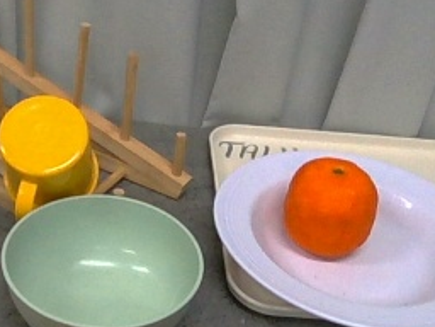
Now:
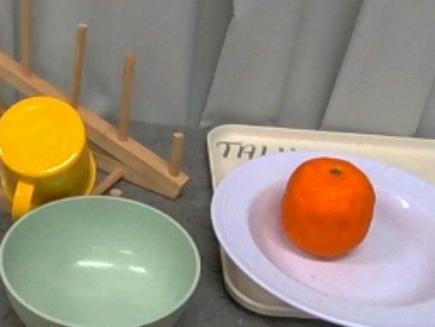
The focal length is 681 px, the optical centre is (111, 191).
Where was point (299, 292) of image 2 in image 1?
[302, 291]
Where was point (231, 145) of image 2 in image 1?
[234, 145]
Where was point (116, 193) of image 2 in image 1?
[119, 192]
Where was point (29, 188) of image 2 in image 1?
[32, 187]
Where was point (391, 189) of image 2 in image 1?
[394, 190]
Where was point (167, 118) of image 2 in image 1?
[169, 118]
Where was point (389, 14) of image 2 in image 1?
[393, 14]
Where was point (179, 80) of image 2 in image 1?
[181, 80]
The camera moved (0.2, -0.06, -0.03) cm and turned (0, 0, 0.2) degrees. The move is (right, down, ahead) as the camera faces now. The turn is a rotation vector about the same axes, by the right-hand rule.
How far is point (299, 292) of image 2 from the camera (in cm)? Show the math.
In image 1: (302, 291)
Lens distortion: small
Without the rotation = (302, 291) rotated by (0, 0, -0.2) degrees = (302, 290)
Parallax in x = 302 - 299 = 3 px, too small to triangulate
Estimated depth ≈ 49.8 cm
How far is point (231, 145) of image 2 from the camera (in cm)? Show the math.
In image 1: (234, 145)
Lens distortion: small
Without the rotation = (234, 145) rotated by (0, 0, -0.2) degrees = (234, 145)
Parallax in x = 234 - 231 = 3 px, too small to triangulate
Estimated depth ≈ 71.4 cm
